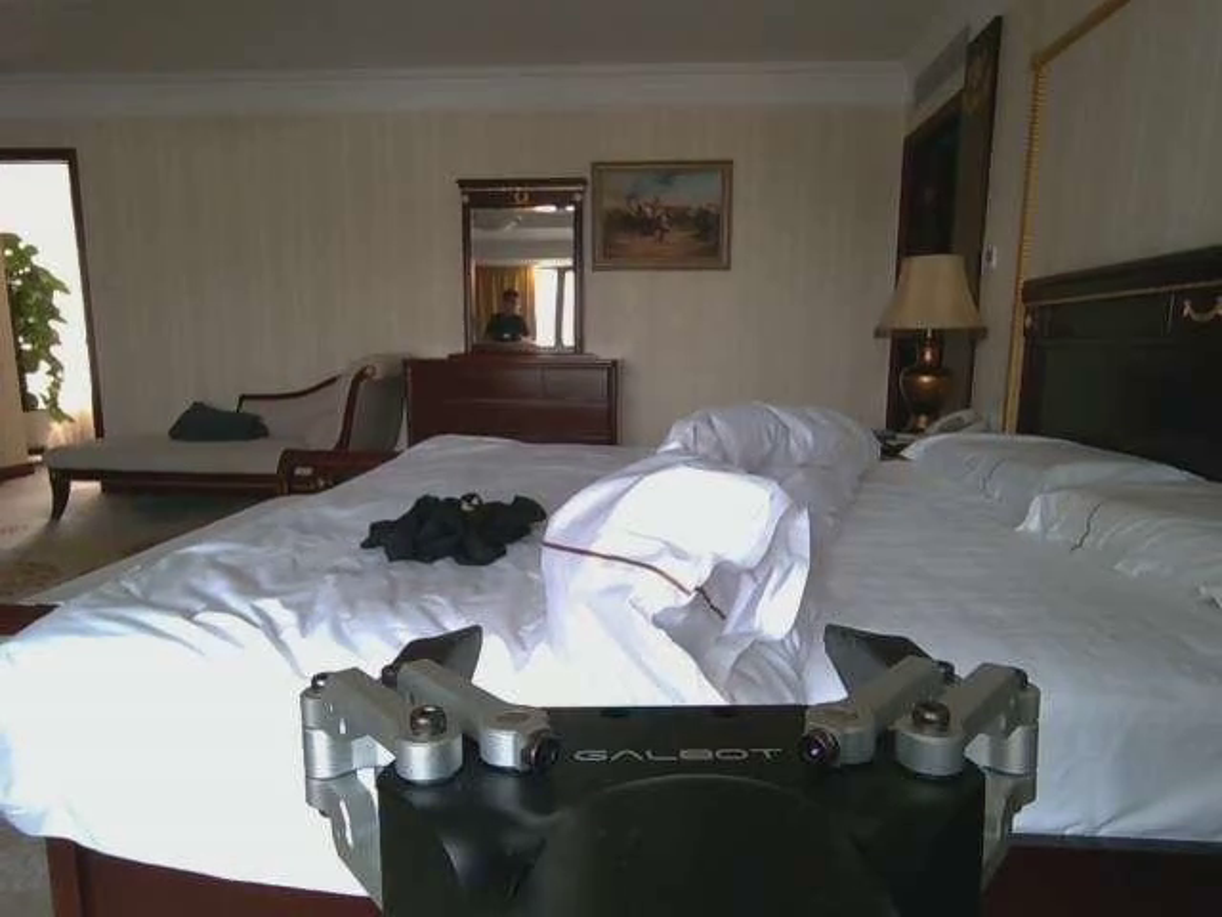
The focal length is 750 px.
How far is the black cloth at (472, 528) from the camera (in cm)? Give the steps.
True span ≈ 27.1 cm
Opposite edges: (370, 523), (528, 532)
Span in pixels = √((528 - 370)² + (532 - 523)²) = 158 px
Depth = focal length × true span / span in pixels = 750 × 27.1 / 158 = 128.6 cm
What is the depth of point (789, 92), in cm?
413.2
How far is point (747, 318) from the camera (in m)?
4.340
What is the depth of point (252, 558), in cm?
117.7
